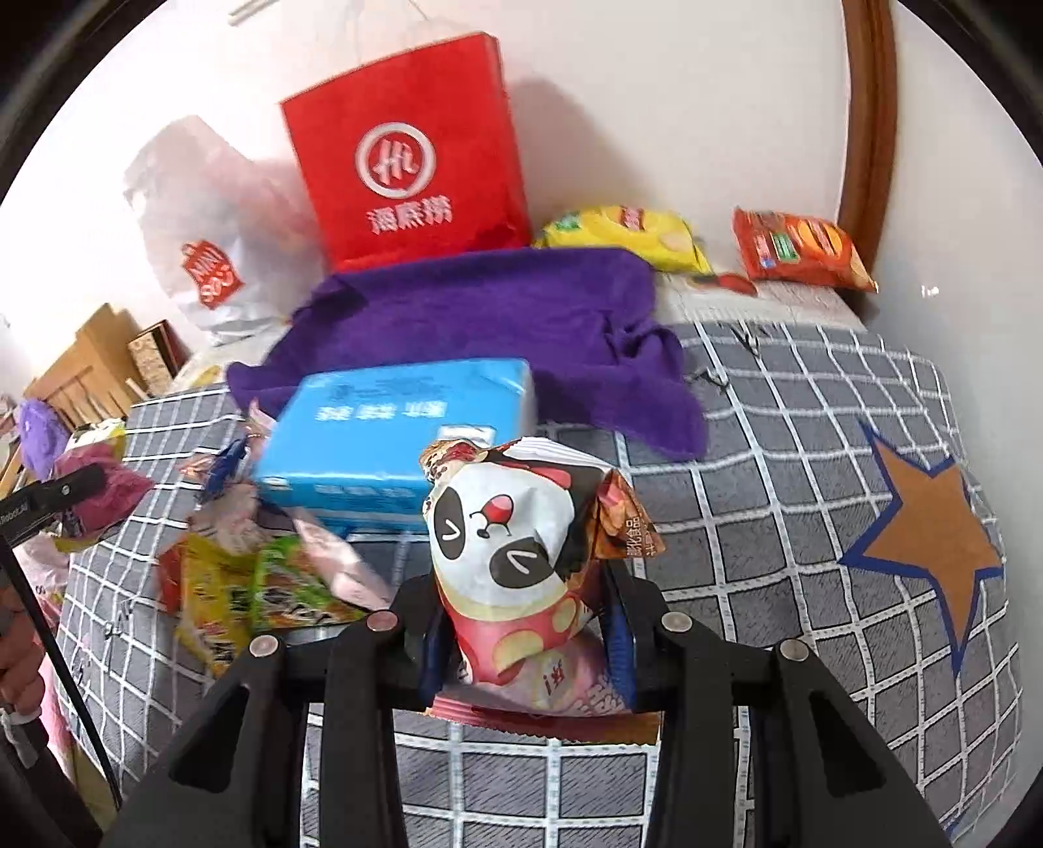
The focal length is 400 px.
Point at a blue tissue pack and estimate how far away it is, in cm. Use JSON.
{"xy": [398, 438], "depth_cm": 19.1}
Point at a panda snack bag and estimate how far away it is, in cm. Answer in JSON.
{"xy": [515, 555], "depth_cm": 7.6}
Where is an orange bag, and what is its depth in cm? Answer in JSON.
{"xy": [802, 248], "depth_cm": 35.3}
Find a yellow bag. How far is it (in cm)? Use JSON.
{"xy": [626, 235], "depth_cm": 37.6}
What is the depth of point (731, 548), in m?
0.190
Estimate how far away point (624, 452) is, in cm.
24.2
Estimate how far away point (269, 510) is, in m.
0.240
